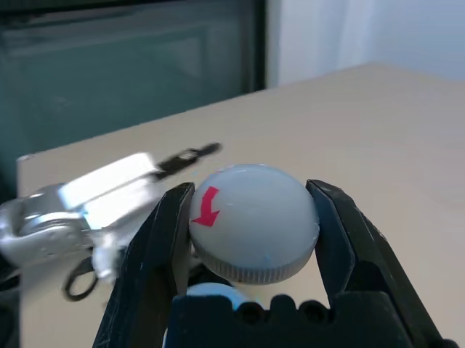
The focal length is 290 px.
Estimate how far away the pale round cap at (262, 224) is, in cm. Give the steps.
Actual span ≈ 5.0 cm
Opposite edges: (189, 224), (318, 224)
Span in the image = 318 - 189 = 129 px
Distance = focal length · actual span / span in the image = 290 · 5.0 / 129 = 11.2 cm
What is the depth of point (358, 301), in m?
0.062
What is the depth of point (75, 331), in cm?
33.2
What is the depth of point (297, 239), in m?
0.105
